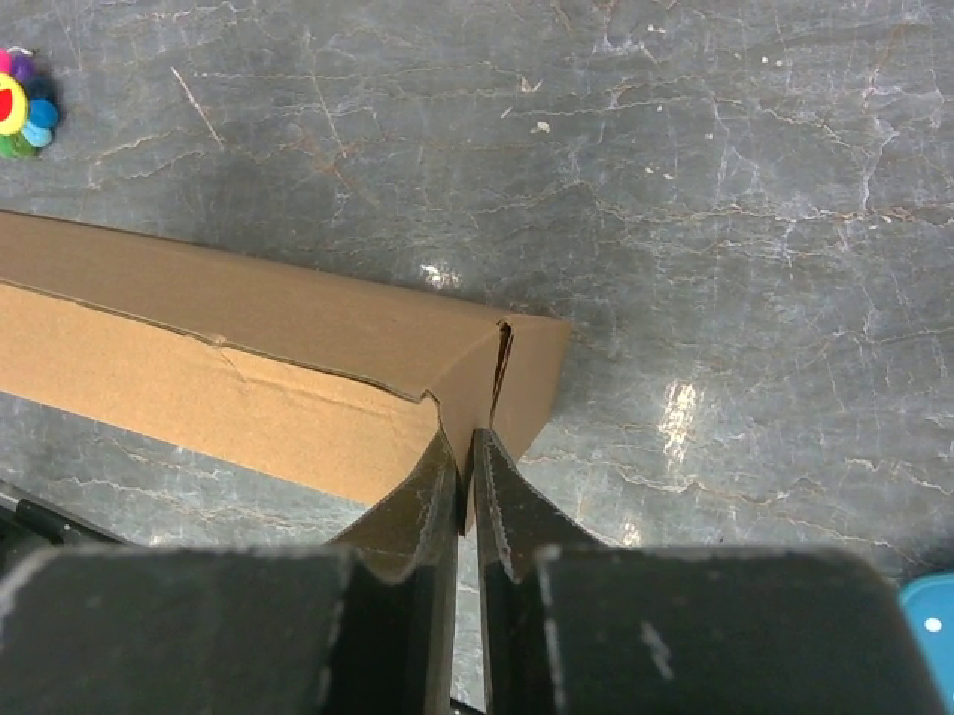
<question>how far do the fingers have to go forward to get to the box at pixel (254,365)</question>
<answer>2.7 cm.</answer>
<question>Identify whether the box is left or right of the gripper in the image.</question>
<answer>Left.</answer>
